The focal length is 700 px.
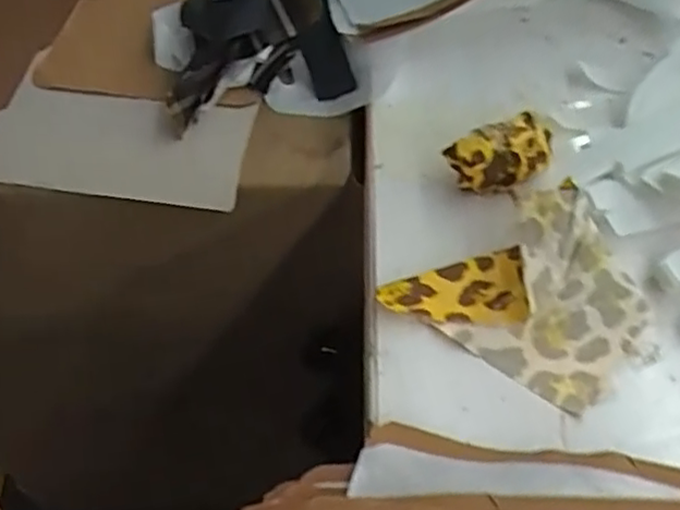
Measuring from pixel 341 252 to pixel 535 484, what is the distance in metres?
0.246

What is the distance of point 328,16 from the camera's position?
18.23 inches

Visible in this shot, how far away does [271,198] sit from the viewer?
45.1 cm

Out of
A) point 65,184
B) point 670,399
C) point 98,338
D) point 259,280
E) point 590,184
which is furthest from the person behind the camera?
point 98,338

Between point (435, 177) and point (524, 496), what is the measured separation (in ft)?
0.645

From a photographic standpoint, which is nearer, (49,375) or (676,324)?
(676,324)

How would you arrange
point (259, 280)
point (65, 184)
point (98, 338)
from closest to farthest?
point (65, 184) < point (259, 280) < point (98, 338)

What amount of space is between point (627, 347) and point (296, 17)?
0.962 feet

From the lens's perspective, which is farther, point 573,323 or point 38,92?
point 38,92

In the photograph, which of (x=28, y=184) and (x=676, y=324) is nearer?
(x=676, y=324)

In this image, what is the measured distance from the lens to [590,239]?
0.366 metres

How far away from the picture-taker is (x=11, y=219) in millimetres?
487

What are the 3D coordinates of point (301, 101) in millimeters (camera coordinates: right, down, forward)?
(-27, -107, 490)

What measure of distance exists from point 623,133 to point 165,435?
486mm

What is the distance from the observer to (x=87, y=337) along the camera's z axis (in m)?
0.601

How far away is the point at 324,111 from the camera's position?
483mm

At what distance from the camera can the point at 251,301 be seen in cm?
55.5

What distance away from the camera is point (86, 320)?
23.09 inches

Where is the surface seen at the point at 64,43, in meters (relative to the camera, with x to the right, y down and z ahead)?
(-0.270, -0.208, 0.690)

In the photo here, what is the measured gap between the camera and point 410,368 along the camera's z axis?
0.347m

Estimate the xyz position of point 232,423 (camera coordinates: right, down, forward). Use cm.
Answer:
(-10.1, 15.9, 66.4)

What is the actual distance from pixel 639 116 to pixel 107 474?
57.3cm
